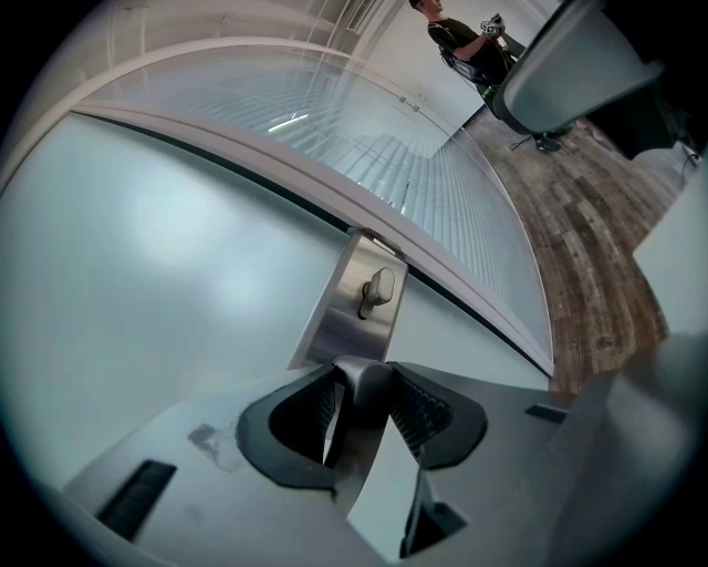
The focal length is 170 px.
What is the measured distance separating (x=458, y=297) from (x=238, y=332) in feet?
0.797

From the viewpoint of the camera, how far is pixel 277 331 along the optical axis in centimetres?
12.2

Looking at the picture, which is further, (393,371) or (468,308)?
(468,308)

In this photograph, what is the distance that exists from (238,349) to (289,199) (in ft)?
0.485

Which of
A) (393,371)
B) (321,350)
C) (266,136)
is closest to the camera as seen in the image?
(393,371)

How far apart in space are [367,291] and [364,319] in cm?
2.1

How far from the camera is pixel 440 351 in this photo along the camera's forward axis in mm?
184

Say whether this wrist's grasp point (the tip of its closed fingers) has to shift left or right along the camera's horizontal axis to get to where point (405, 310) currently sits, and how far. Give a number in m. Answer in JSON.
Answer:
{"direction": "right", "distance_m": 0.046}

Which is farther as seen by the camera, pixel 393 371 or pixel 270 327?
pixel 270 327

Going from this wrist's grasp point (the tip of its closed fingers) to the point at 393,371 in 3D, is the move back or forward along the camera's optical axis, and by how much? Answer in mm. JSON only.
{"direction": "back", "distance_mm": 25}

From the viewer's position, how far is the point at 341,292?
0.125 metres

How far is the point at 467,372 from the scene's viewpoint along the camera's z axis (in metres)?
0.198

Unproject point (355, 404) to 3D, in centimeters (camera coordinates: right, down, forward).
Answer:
(-0.1, 6.3, 7.5)

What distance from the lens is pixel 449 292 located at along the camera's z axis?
0.199 metres

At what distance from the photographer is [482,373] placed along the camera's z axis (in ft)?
0.697

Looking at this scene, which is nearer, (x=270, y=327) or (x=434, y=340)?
(x=270, y=327)

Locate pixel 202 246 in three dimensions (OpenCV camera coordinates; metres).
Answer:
(-0.133, -0.031, 0.113)

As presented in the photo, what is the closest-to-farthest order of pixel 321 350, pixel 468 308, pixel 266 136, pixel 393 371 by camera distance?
pixel 393 371, pixel 321 350, pixel 266 136, pixel 468 308

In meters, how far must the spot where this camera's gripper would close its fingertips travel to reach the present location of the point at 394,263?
0.081

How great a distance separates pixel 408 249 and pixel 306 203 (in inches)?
4.76

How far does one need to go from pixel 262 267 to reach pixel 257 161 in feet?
0.387

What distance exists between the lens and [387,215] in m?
0.184

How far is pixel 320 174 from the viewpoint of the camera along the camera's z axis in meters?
0.163

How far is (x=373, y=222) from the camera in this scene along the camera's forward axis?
0.569 feet

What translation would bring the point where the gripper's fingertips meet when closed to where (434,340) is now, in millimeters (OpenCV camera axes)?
(85, 17, 74)

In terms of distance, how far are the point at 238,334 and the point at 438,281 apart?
21.1 cm

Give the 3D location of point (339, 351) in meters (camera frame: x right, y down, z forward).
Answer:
(-0.013, 0.051, 0.116)
